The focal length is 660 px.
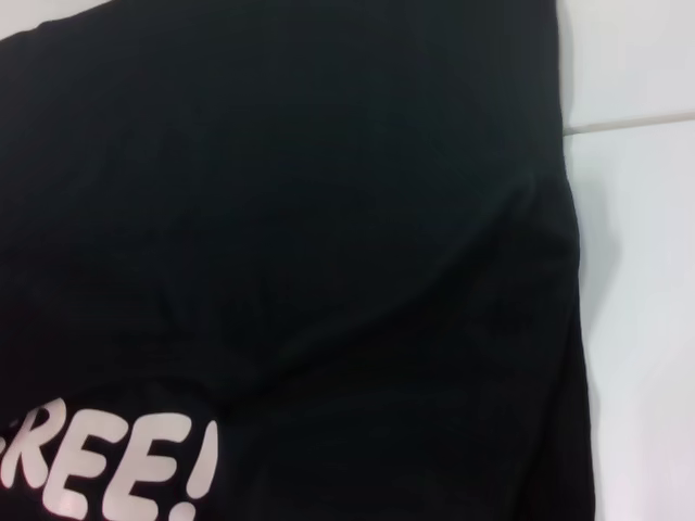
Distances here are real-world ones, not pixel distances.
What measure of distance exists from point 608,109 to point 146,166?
28.1cm

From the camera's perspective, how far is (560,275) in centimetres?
28.8

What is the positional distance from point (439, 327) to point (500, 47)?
0.553 feet

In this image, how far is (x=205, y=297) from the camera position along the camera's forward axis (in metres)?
0.358

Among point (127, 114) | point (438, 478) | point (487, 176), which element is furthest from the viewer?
point (127, 114)

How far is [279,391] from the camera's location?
1.026 ft

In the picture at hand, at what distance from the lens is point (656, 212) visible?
293 millimetres

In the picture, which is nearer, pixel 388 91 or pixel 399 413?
pixel 399 413

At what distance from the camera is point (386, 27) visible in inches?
16.04

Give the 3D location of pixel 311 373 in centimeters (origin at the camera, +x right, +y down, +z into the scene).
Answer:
(-2.1, 5.3, 31.1)

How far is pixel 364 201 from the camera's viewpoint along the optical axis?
349 millimetres

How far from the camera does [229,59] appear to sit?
0.452 meters

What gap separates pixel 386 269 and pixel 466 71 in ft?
0.417

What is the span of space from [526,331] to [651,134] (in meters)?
0.115

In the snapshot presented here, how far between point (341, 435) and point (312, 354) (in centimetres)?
4.4

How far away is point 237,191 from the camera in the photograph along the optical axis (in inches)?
15.28

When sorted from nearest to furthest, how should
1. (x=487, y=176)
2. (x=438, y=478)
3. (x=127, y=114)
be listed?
(x=438, y=478) < (x=487, y=176) < (x=127, y=114)

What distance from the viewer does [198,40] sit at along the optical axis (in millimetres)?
475

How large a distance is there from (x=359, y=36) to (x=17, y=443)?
0.308 m

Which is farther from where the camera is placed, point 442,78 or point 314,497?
point 442,78

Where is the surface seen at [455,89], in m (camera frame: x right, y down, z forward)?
(0.055, -0.095, 0.363)

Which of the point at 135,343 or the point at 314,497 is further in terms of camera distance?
the point at 135,343

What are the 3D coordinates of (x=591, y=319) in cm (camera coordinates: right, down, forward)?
(10.2, 2.5, 28.5)
